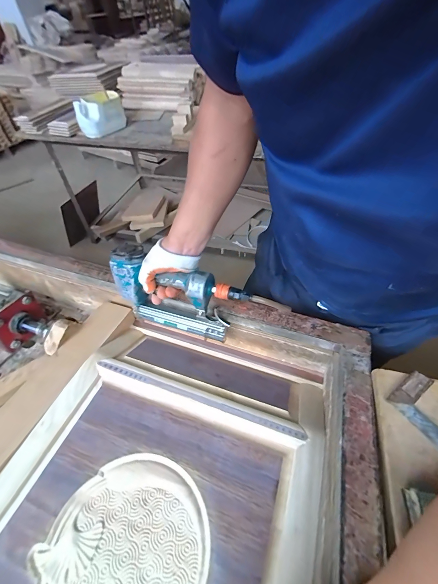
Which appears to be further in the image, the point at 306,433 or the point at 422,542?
the point at 306,433

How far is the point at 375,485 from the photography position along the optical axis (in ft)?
1.065

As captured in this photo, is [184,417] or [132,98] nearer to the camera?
[184,417]

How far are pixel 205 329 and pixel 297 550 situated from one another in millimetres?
320

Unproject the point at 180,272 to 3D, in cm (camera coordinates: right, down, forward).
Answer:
(-6.6, -3.4, 46.4)

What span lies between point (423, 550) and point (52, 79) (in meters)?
2.180

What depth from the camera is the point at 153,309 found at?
556mm

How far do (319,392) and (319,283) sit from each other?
262 millimetres

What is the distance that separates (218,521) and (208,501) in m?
0.024

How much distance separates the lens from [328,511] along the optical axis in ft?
1.057

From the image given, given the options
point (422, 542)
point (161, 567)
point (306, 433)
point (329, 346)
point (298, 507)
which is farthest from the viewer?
point (329, 346)

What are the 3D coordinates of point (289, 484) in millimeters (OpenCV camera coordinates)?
(94, 257, 360)

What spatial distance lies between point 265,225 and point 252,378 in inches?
60.47

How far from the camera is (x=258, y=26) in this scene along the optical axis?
18.1cm

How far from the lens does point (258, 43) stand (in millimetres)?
188

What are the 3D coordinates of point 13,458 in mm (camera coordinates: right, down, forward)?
(-289, 235, 379)

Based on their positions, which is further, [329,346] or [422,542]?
[329,346]

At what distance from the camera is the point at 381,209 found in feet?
0.570

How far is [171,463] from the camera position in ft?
1.237

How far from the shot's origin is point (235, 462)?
0.376 meters

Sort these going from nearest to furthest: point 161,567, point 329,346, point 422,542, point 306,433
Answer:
point 422,542 < point 161,567 < point 306,433 < point 329,346

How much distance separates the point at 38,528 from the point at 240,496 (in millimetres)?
251

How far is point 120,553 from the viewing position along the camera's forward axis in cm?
31.7
